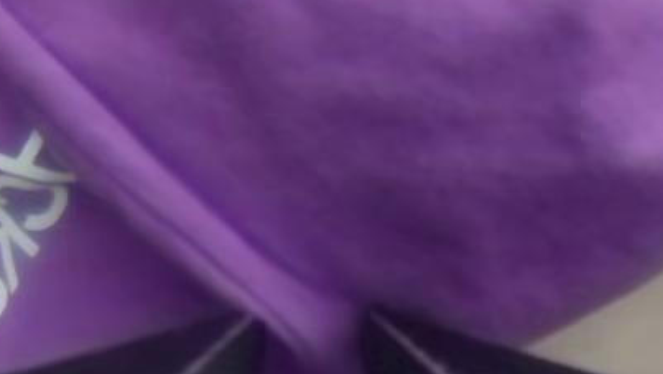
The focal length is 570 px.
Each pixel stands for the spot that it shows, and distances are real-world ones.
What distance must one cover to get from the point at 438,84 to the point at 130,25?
66 millimetres

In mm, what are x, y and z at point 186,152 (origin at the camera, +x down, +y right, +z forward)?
(-7, -29, 112)

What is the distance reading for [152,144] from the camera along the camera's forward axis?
0.365 ft

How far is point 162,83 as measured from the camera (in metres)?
0.112

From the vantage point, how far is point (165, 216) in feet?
0.356

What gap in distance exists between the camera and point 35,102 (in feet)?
0.350

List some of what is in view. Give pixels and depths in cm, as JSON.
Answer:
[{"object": "shirt", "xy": [451, 43], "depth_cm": 10.8}]

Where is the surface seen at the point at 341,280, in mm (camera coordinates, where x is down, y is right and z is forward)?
(19, 2, 115)

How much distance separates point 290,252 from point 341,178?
18mm

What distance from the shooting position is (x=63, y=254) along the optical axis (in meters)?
0.116

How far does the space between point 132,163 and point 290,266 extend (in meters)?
0.038

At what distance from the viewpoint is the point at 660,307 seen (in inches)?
4.98

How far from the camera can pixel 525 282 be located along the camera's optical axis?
0.380 ft

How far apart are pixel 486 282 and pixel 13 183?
4.21 inches

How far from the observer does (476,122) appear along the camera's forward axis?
0.363ft
